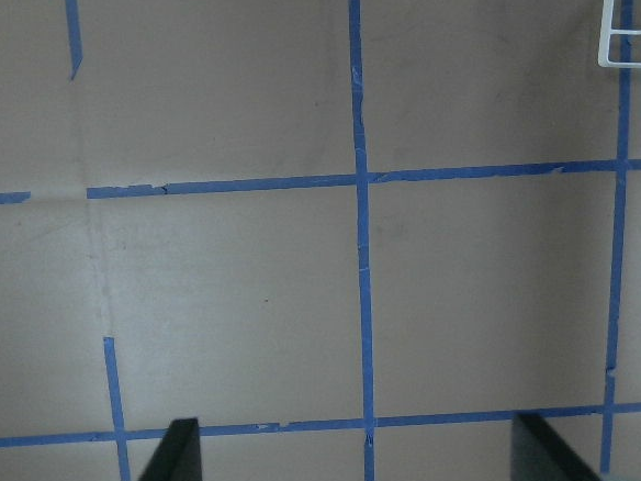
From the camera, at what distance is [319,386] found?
0.498 m

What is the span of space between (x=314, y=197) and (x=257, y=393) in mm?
200

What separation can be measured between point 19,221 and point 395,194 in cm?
34.7

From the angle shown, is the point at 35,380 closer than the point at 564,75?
No

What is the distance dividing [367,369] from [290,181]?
0.642 ft

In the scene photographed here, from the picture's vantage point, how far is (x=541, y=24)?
0.450m

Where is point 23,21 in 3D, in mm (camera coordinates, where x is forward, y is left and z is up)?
(438, 257, 190)

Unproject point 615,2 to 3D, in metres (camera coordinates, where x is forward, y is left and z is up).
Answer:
(0.448, -0.258, 0.208)

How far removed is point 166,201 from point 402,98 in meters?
0.233

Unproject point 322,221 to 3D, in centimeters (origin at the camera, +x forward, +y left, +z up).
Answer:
(47.2, -0.1, 1.8)

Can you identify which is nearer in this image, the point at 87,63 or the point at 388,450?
the point at 87,63

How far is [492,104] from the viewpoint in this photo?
460mm

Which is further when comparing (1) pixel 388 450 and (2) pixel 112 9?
(1) pixel 388 450

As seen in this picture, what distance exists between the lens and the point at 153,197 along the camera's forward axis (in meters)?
0.465

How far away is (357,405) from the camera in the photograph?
1.648ft

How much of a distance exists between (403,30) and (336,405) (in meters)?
0.355

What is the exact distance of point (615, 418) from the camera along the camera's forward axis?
51.2cm

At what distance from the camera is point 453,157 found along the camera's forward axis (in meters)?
0.466

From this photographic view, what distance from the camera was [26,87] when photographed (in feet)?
1.465

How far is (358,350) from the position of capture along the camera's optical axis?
0.493 meters

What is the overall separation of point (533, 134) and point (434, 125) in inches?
3.60
